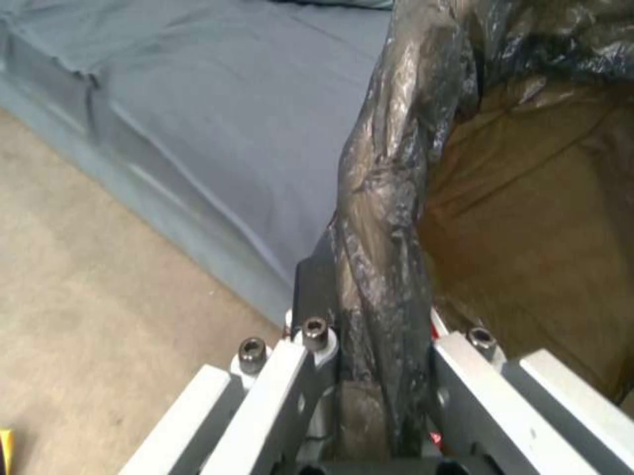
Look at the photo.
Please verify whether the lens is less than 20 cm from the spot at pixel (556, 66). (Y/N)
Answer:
Y
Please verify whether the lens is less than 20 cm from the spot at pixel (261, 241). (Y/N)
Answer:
N
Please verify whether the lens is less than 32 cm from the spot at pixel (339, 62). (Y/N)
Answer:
N
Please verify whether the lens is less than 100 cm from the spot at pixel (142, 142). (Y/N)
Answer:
Y
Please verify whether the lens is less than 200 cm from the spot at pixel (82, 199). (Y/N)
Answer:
Y
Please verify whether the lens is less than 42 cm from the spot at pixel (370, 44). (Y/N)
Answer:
N
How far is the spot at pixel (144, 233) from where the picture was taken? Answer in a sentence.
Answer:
That's 75.7 cm.
